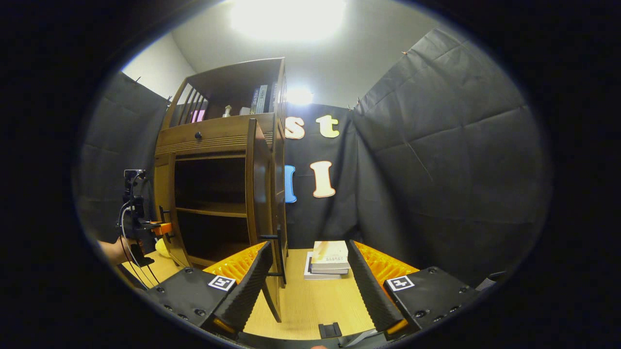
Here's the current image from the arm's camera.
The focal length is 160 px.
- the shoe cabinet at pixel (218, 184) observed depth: 81.6 centimetres.
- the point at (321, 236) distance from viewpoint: 116.0 centimetres.
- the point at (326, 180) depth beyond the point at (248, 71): 63.5 centimetres.
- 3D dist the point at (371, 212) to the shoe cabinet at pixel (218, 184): 105.5 centimetres.
